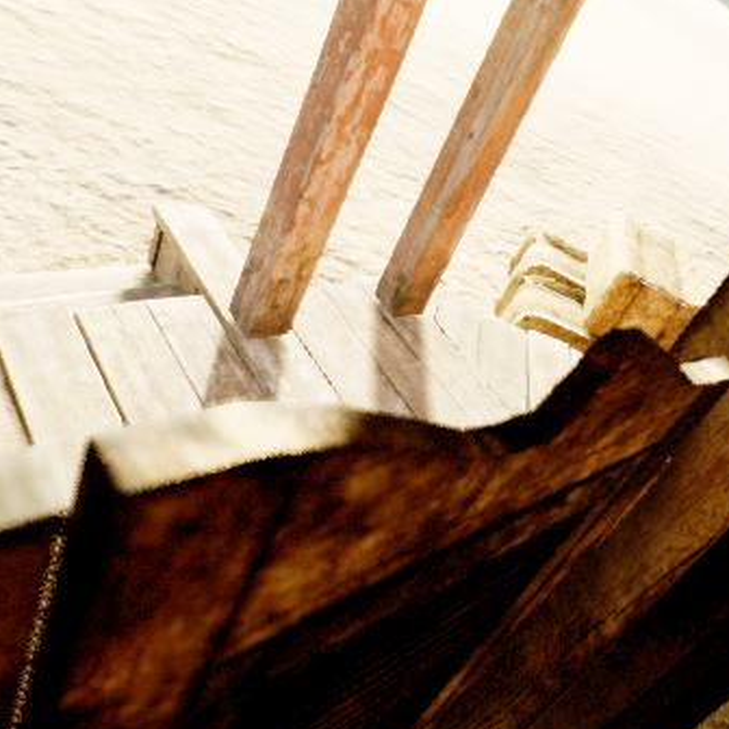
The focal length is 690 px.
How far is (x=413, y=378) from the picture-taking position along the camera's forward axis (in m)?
2.91

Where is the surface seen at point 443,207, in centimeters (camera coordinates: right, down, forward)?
(33, -66, 280)

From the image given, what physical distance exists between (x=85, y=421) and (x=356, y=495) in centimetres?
213

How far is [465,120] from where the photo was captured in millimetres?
2621

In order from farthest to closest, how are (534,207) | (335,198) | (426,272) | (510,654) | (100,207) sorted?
(534,207) > (100,207) > (426,272) > (335,198) > (510,654)

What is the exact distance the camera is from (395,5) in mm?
1925

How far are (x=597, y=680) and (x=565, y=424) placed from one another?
615 mm

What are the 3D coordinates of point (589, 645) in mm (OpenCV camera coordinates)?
(256, 311, 795)

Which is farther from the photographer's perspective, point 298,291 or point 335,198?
point 298,291

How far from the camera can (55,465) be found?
6.99 ft

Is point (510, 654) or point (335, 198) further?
point (335, 198)

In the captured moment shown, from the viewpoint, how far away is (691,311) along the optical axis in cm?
342

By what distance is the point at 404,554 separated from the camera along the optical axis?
379 mm

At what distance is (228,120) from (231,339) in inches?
108

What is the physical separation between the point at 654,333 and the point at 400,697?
10.7ft

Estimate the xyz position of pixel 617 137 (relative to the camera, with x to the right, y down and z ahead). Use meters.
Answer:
(3.39, -3.04, 8.59)

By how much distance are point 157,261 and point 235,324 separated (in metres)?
0.72

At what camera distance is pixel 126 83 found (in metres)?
4.79

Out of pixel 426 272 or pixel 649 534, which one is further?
pixel 426 272

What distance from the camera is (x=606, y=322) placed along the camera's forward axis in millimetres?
3570

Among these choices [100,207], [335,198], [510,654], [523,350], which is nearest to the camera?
[510,654]

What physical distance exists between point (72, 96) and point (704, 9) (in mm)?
54321

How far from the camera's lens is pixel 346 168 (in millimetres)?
2319
